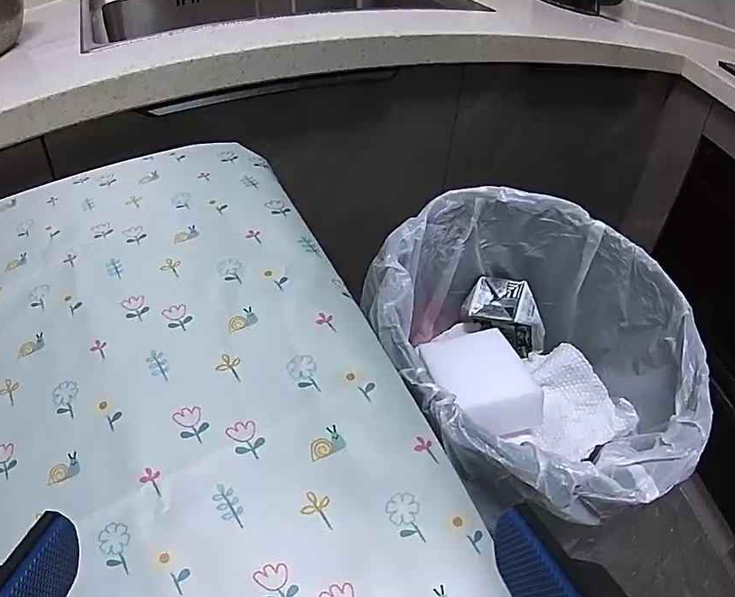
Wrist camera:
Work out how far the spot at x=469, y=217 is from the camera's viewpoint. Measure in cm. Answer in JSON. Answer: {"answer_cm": 41.4}
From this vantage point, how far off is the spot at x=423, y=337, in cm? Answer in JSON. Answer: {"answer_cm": 48.8}
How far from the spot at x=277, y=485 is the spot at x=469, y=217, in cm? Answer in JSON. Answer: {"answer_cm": 26.4}
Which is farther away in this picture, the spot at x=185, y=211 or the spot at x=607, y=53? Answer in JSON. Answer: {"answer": "spot at x=607, y=53"}
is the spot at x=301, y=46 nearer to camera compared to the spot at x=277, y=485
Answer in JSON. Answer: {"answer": false}
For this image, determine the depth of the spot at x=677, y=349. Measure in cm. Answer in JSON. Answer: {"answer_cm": 35.2}
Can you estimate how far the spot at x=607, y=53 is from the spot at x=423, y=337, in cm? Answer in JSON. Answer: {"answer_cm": 57.3}
